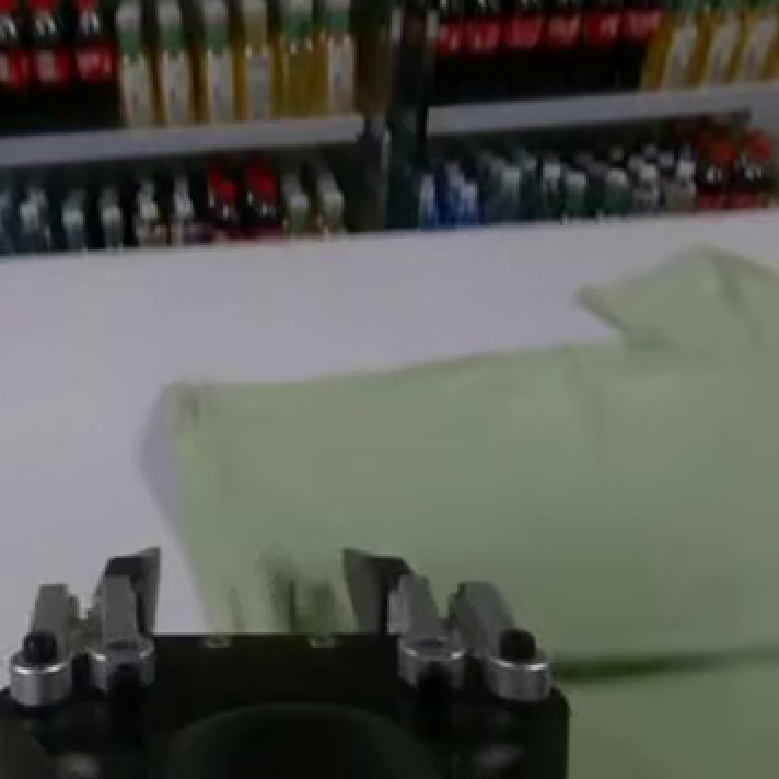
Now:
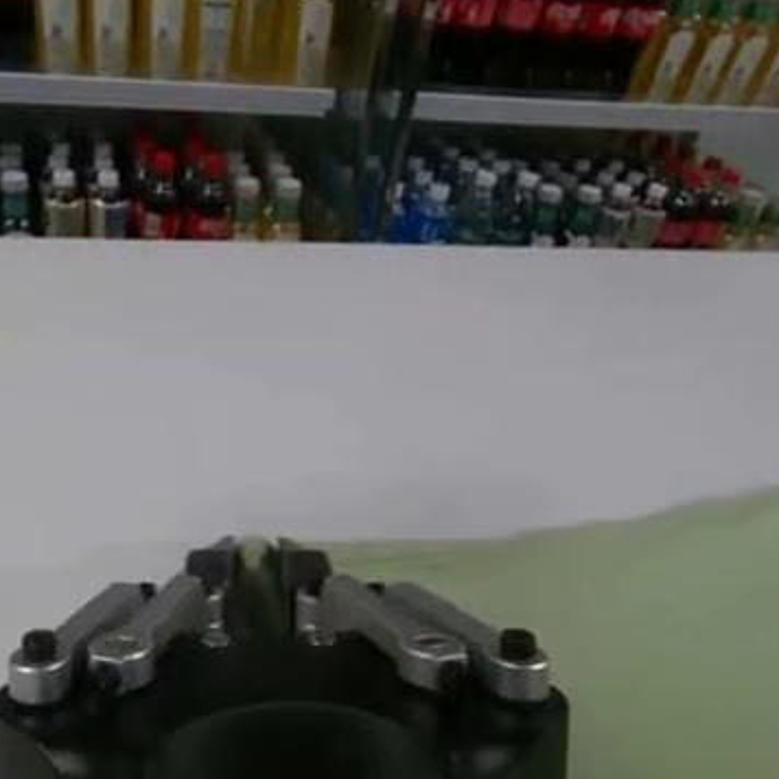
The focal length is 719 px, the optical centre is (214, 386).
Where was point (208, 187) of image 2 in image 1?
[266, 206]
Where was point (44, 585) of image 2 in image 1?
[88, 404]
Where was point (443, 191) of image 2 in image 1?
[472, 191]
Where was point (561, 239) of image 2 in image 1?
[592, 218]
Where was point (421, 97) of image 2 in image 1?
[436, 112]
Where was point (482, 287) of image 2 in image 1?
[378, 259]
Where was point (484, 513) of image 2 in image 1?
[319, 373]
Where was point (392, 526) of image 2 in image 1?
[265, 379]
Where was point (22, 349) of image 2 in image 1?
[87, 310]
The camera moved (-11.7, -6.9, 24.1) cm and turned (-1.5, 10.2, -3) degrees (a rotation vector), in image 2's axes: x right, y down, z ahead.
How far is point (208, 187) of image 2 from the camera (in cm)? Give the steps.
Match in image 1: (266, 206)
Lens distortion: small
With the camera's turn undone = (266, 206) rotated by (1.5, -10.2, 3) degrees = (148, 185)
Parallax in x = 148 - 208 = -60 px
Pixels from centre = 148 - 214 = -66 px
Depth = (focal length * move right - pixels from centre * move ahead) / parallax = (719 * (-11.7) - (-66) * 24.1) / (-60) = (-8412.3 - (-1590.6)) / (-60) = -6821.7 / (-60) = 113.7 cm
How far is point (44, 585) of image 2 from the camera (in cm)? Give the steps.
Match in image 1: (88, 404)
Lens distortion: small
With the camera's turn undone = (88, 404) rotated by (1.5, -10.2, 3) degrees = (-50, 375)
Parallax in y = 375 - 585 = -210 px
Pixels from centre = 375 - 386 = -11 px
Depth = (focal length * move down - pixels from centre * move ahead) / parallax = (719 * (-6.9) - (-11) * 24.1) / (-210) = (-4961.1 - (-265.1)) / (-210) = -4696 / (-210) = 22.4 cm
